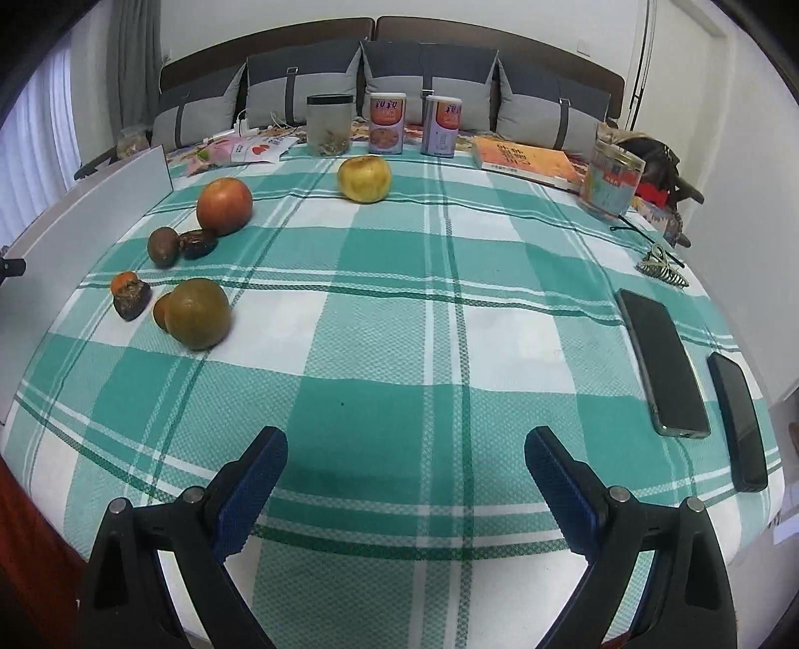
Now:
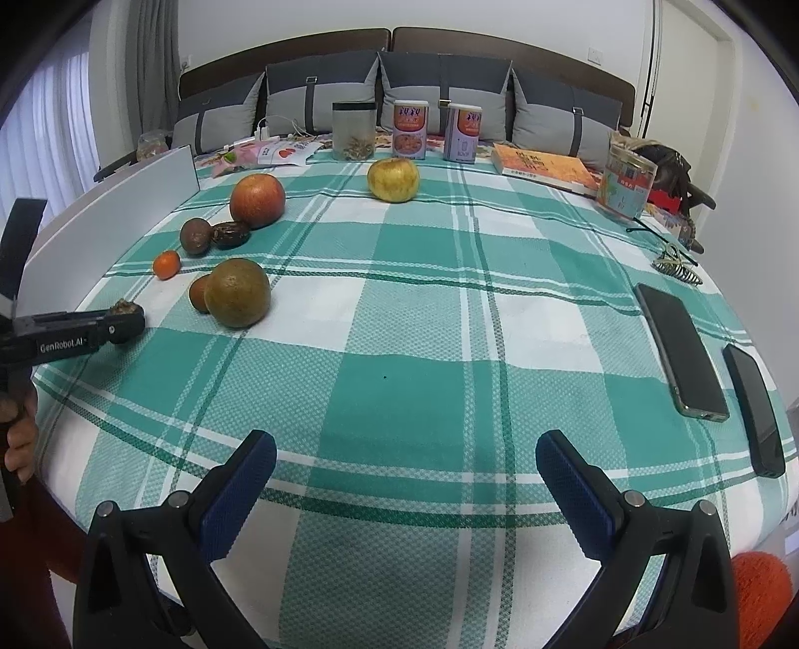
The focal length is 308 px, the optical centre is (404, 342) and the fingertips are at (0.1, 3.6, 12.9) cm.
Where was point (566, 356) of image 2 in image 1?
[536, 375]
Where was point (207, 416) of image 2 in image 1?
[174, 443]
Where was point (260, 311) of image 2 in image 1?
[220, 332]
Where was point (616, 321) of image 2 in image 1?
[594, 333]
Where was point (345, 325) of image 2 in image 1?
[305, 345]
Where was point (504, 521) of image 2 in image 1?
[460, 554]
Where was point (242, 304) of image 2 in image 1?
[199, 326]
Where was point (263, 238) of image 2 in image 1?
[229, 246]
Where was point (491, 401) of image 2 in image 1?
[452, 429]
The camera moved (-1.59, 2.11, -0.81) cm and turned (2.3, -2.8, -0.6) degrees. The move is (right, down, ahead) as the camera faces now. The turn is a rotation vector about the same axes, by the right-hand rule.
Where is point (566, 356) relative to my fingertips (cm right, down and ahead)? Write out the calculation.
Match in image 1: (536, 375)
Lens distortion: large, but it has little effect on this depth
Corrected for the turn = (536, 375) rotated by (-2.3, 2.8, 0.6) degrees = (555, 390)
Parallax in y = 390 − 356 = 34 px
Pixels from centre = 390 − 342 = 48 px
Depth = (focal length × move down − pixels from centre × move ahead) ÷ parallax = (308 × 2.11 − 48 × (-0.81)) ÷ 34 = (649.88 − (-38.88)) ÷ 34 = 688.76 ÷ 34 = 20.3 cm
Right of the camera ≈ 11.8 cm
Down from the camera ≈ 1.0 cm
From the fingertips = (right, down, depth) − fingertips = (11.8, 1.0, 20.3) − (0.1, 3.6, 12.9) = (11.7, -2.6, 7.4) cm
If I closed now, would that point be between the fingertips? no
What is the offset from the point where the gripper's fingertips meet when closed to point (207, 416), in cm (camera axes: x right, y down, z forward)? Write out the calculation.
Match in image 1: (174, 443)
Lens distortion: too large to triangulate
Depth ≈ 15.1 cm
Right of the camera ≈ -11.6 cm
Down from the camera ≈ 4.3 cm
From the fingertips = (right, down, depth) − fingertips = (-11.6, 4.3, 15.1) − (0.1, 3.6, 12.9) = (-11.7, 0.7, 2.2) cm
If I closed now, would that point be between the fingertips? no
